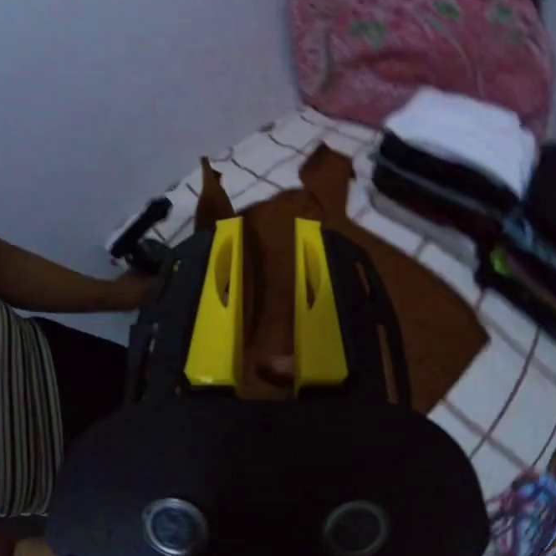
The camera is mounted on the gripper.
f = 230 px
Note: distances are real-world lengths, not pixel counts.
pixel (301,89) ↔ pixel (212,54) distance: 48.7 cm
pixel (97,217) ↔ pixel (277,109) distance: 95.0 cm
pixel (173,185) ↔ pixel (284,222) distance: 54.5 cm
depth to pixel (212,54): 60.2 cm
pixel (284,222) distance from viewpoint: 67.0 cm
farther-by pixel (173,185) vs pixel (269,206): 15.2 cm
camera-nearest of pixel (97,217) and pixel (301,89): Pixel (97,217)
